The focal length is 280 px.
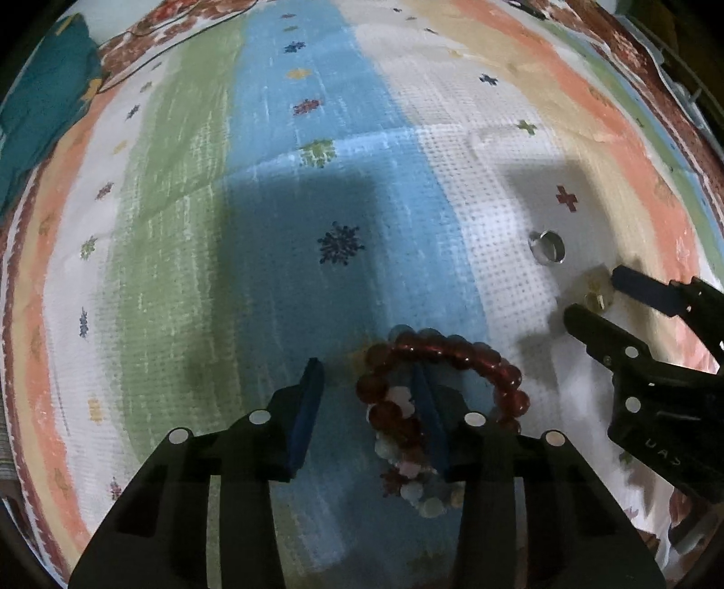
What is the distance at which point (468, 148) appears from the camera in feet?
0.464

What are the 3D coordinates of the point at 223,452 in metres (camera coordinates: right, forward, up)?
(-0.041, 0.063, -0.043)

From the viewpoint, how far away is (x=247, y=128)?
0.496 feet

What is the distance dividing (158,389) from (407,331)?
0.132 meters

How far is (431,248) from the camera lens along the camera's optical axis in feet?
0.423

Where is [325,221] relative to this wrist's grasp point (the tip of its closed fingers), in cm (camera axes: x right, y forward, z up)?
(-2.1, 0.3, 7.3)

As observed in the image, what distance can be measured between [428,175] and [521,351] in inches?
4.06

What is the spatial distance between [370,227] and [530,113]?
0.166 meters

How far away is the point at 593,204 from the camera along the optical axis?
0.441ft

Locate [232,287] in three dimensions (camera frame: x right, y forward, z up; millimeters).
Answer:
(-66, 126, 6)

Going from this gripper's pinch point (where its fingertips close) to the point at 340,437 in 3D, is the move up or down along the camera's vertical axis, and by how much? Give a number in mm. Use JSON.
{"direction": "down", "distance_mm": 25}

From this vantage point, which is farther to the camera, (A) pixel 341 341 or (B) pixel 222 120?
(B) pixel 222 120

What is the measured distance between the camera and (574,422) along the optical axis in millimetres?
108

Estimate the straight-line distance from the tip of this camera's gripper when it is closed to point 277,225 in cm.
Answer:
8.6

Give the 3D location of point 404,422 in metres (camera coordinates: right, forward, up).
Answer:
(0.016, 0.106, -0.050)

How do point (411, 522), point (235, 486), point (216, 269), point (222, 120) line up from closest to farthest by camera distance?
point (235, 486) < point (411, 522) < point (216, 269) < point (222, 120)

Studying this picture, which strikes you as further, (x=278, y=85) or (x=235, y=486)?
(x=278, y=85)

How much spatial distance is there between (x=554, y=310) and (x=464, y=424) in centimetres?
9.0

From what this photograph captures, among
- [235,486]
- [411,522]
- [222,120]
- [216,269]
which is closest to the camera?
[235,486]

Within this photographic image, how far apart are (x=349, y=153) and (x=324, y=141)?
19 millimetres

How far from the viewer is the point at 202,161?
0.145 meters

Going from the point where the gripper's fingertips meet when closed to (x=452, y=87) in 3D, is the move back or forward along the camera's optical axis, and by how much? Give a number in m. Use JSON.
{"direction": "forward", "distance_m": 0.026}

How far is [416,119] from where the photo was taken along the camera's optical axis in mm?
148

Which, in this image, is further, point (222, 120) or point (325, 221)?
point (222, 120)

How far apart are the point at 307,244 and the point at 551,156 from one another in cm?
17.1

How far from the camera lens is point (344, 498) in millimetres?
102

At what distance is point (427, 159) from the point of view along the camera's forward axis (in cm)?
14.0
